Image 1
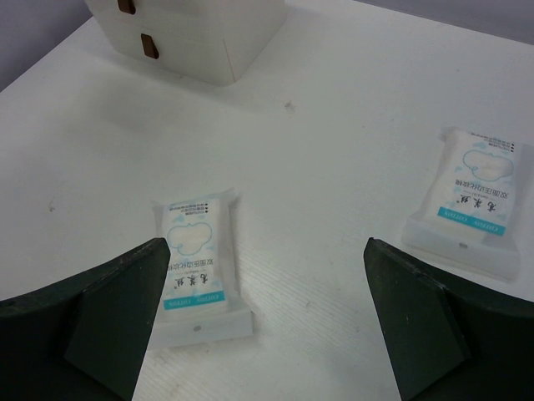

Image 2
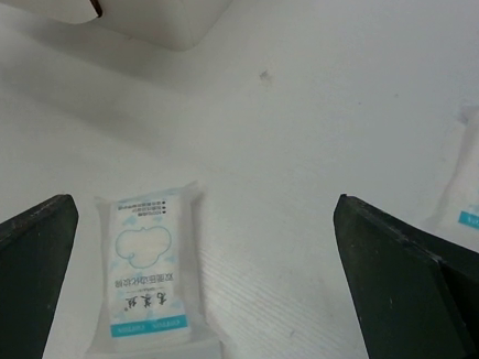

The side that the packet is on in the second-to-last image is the right.
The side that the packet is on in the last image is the left.
